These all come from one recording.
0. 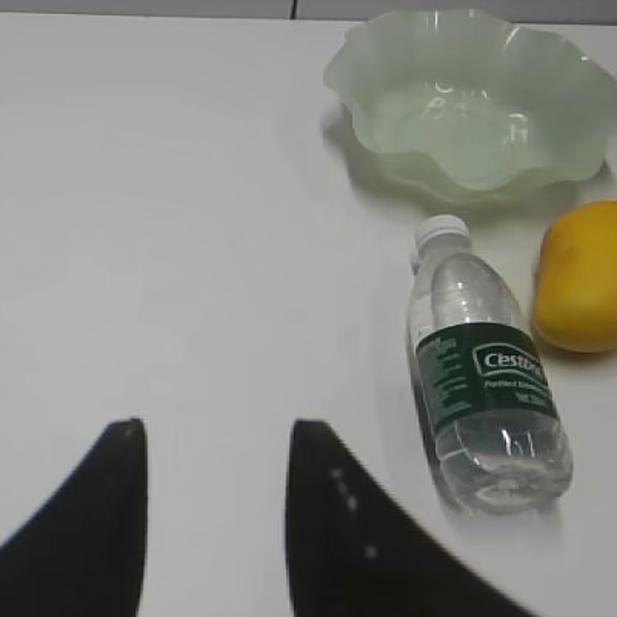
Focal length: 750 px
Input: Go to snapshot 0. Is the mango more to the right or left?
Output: Right.
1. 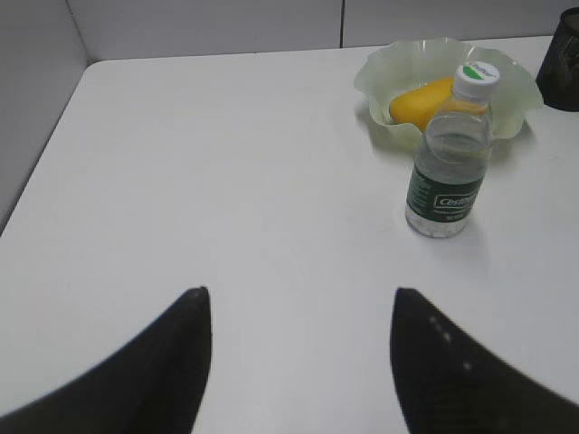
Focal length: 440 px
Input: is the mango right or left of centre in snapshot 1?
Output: Right.
